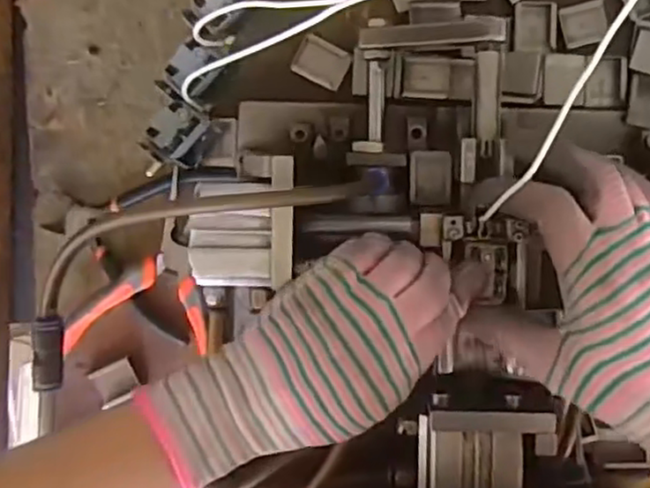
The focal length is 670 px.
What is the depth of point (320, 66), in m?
0.426
